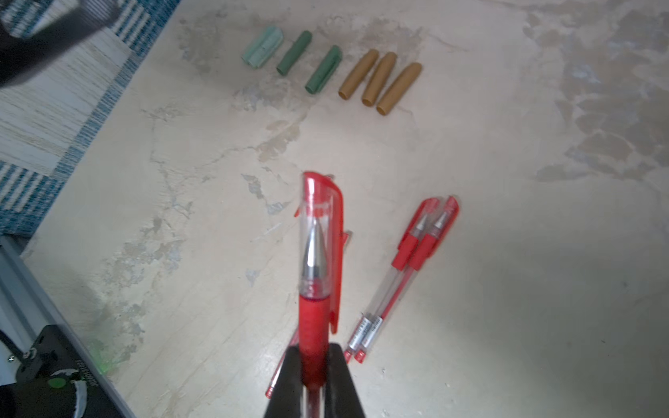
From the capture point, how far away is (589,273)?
0.684 ft

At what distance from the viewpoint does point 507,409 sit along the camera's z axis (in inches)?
7.76

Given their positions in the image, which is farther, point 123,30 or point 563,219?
point 123,30

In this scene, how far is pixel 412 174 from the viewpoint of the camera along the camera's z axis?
0.855ft

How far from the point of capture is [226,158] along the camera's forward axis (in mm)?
324

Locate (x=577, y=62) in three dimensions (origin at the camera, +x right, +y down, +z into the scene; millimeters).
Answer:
(209, -119, 253)

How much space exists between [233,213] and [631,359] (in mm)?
336

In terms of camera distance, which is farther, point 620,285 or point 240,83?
point 240,83

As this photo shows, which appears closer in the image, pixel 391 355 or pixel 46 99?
pixel 391 355

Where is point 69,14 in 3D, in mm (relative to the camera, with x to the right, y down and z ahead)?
(-116, -80, 109)

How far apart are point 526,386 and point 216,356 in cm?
25.7

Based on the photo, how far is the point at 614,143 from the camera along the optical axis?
229 mm

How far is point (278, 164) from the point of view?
30.1cm

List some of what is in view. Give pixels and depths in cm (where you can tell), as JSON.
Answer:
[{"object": "green caps", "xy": [323, 69], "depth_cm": 30.9}, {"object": "tabletop", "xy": [535, 285], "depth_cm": 21.4}, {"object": "red cap", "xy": [321, 219]}, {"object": "gold-brown caps", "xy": [379, 83], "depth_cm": 28.5}, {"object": "red pen", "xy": [313, 327]}]

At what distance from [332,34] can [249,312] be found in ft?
1.042

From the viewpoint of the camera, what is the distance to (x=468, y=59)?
0.280 m

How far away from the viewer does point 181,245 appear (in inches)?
11.97

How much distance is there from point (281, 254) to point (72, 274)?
31.1 centimetres
